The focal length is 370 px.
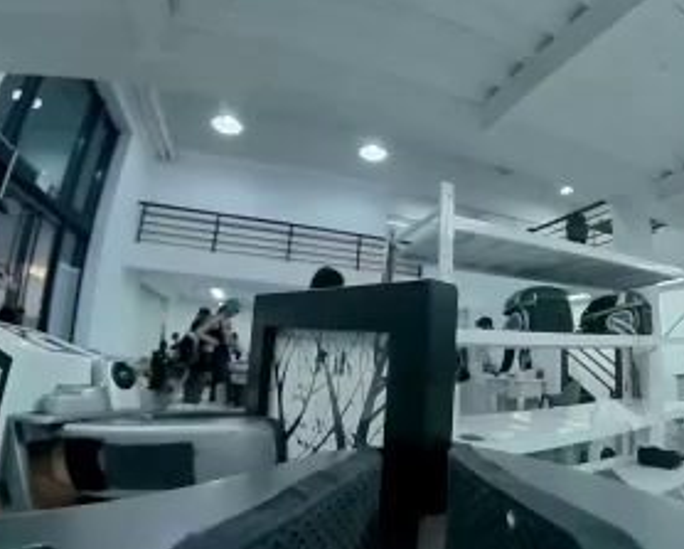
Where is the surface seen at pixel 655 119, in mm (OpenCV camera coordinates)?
(2109, -1090, 1870)

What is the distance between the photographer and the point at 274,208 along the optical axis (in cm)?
782.2

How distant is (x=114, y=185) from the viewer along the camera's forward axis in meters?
6.141

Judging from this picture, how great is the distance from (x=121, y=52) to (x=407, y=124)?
5.507 feet

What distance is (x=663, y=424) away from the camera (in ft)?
6.673

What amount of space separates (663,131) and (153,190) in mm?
8372

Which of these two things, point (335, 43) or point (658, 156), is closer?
point (335, 43)

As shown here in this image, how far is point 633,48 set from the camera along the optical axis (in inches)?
55.02

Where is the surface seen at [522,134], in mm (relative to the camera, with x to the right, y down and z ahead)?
(1221, -982, 2259)

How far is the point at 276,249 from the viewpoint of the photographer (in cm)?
773.3

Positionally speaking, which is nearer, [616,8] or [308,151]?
[616,8]

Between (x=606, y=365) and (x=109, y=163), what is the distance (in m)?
9.255

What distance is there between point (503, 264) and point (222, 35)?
79.89 inches

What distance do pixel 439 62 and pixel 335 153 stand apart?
5482 millimetres

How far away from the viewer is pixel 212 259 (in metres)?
7.567

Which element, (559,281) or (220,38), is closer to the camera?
(220,38)

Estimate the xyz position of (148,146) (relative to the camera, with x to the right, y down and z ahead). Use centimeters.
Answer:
(-400.2, -255.9, 717.4)

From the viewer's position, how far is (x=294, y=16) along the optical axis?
169.2 centimetres

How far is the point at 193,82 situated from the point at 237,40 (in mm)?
338

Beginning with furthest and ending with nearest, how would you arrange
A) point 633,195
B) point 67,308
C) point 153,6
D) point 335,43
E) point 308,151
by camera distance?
point 308,151
point 67,308
point 633,195
point 335,43
point 153,6

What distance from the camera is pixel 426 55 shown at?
1835mm

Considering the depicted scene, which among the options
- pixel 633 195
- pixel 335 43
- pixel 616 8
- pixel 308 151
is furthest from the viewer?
pixel 308 151

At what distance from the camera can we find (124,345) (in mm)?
7083
